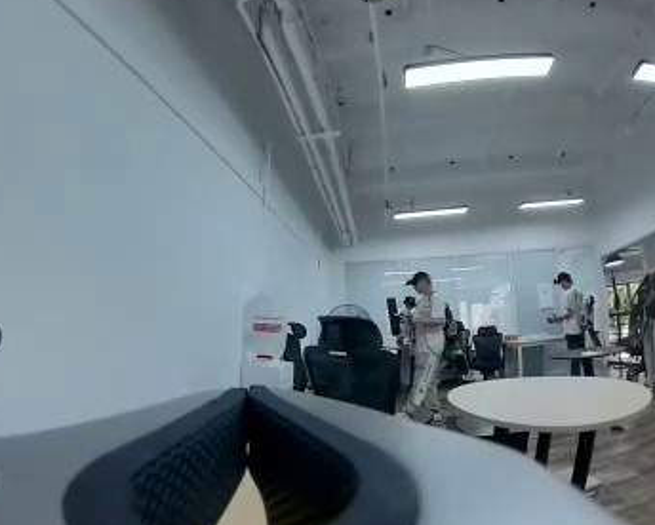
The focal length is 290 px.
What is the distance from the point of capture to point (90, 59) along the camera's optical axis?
2.213 ft

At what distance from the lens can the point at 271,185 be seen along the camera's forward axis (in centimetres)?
259.1

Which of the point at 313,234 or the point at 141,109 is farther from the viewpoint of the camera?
the point at 313,234

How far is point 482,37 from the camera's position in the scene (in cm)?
235.6

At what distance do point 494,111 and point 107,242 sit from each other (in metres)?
4.43

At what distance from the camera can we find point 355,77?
2.89 metres

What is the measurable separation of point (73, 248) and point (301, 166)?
3.45 metres

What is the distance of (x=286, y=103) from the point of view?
202.8cm

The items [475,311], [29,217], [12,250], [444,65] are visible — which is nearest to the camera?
[12,250]

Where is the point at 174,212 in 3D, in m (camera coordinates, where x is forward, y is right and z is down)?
(1.198, -0.710, -0.238)

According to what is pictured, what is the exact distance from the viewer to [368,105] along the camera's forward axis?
337.7cm

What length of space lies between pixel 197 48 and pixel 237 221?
119.9 centimetres

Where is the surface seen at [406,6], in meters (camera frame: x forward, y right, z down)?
(2.034, 0.826, -2.169)

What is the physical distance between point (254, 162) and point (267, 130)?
0.64m

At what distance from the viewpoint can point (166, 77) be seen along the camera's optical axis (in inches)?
44.60

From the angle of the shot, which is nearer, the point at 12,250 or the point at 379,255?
the point at 12,250

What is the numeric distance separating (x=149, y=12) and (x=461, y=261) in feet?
18.43

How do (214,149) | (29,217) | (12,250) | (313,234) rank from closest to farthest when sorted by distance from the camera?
(12,250) → (29,217) → (214,149) → (313,234)

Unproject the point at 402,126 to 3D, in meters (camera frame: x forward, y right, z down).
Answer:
(3.785, 1.091, -1.823)

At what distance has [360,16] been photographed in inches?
82.70

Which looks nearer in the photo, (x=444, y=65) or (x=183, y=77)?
(x=183, y=77)

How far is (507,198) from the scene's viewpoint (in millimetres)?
5149

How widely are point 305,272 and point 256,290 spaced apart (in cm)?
158.8
